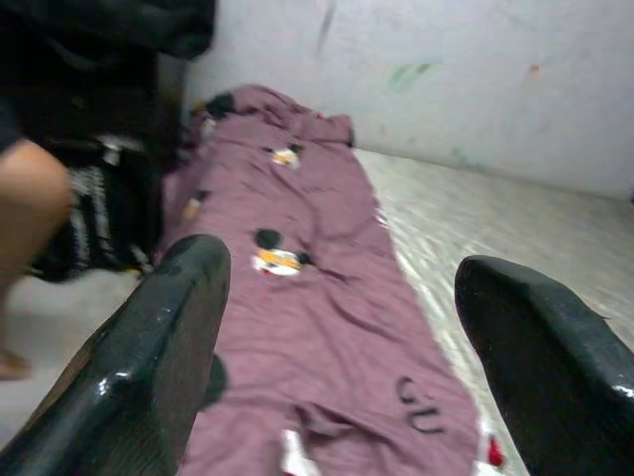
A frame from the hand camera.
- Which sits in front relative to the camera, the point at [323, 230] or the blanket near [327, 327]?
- Going with the blanket near [327, 327].
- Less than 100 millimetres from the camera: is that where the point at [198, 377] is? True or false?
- true
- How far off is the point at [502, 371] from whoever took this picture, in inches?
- Depth: 3.2 inches.
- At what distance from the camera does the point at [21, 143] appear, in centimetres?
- Its depth is about 56.4 centimetres.
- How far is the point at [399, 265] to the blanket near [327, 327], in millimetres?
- Roughly 259 millimetres in a straight line.
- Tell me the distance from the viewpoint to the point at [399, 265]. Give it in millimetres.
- That's 802 millimetres.
